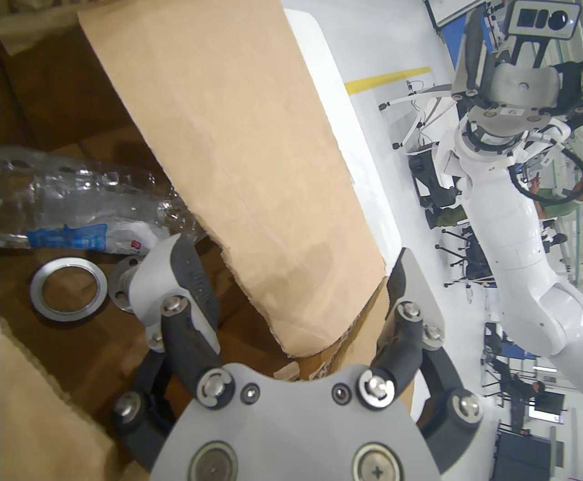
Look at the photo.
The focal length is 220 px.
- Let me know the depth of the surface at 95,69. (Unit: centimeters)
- Around 13.2 cm
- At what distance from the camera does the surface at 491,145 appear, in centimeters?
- Around 23.6 cm
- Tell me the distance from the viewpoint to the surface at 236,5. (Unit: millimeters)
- Around 118 mm
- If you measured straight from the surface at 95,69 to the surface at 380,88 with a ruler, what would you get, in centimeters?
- Around 274.1 cm
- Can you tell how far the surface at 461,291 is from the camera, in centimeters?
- Around 310.5 cm
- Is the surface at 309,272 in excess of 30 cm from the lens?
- No
